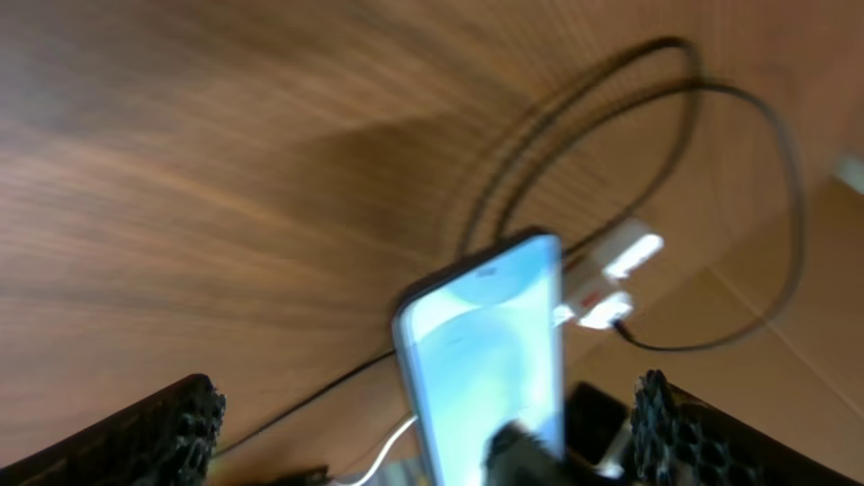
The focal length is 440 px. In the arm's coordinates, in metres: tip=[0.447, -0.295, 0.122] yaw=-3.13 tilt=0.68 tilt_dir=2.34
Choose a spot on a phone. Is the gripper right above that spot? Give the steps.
Phone: pixel (475, 330)
Spot straight below the gripper: (266, 92)
Offset right in the picture ≈ 0.035 m
Offset up in the picture ≈ -0.053 m
Picture right, in the arm's axes = (cos(yaw), sin(yaw)) = (cos(-3.13), sin(-3.13)) = (-1.000, -0.012)
Picture up, in the arm's axes = (-sin(yaw), cos(yaw)) = (0.012, -1.000)
Move = offset right × picture right + offset up × picture up = 0.035 × (-1.000, -0.012) + (-0.053) × (0.012, -1.000) = (-0.036, 0.053) m
New position = tip + move = (0.447, -0.295) + (-0.036, 0.053) = (0.411, -0.242) m
Distance to move = √((-0.036)² + 0.053²) = 0.064 m
Lined up (within 0.02 m)? 0.064 ≥ 0.02, so no
